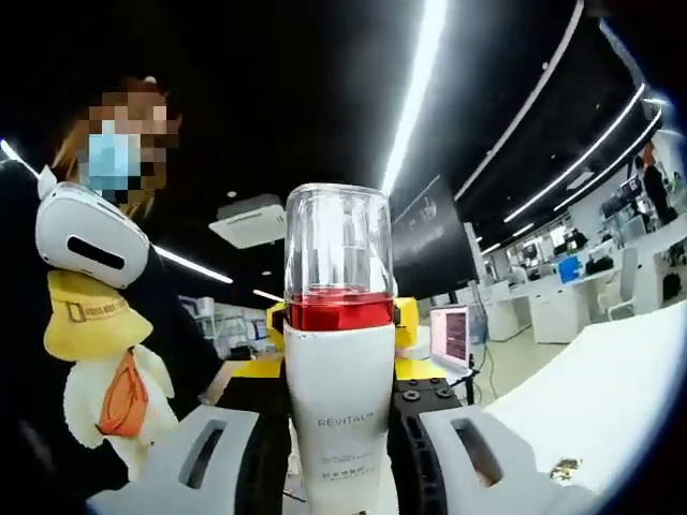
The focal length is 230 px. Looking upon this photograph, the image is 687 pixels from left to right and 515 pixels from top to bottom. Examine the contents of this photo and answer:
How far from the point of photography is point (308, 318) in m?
0.075

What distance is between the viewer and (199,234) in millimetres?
2931

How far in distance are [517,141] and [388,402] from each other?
3726 millimetres

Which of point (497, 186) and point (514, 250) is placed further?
point (514, 250)

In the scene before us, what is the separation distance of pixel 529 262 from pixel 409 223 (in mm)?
5515

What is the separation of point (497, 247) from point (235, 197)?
5.804 meters

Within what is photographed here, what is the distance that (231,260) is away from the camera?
158.24 inches

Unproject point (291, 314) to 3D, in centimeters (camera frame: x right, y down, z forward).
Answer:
(-1.8, 2.1, 7.9)

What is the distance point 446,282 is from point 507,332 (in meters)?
3.476

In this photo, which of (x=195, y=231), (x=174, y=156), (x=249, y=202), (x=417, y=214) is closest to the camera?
(x=417, y=214)

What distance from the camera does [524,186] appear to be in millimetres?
3319

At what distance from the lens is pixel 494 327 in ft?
9.860

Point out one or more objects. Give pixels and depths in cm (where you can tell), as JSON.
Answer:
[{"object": "plush toy", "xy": [102, 359]}, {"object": "red collar", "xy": [338, 312], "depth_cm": 7.4}, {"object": "clear plastic cap", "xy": [337, 245]}]

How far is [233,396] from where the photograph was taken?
0.066 meters

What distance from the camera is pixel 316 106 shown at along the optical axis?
1.640 metres

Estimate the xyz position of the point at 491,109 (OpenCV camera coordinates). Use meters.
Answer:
(1.752, -1.721, 1.774)

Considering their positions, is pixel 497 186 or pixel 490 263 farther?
pixel 490 263

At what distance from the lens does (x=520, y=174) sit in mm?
2946
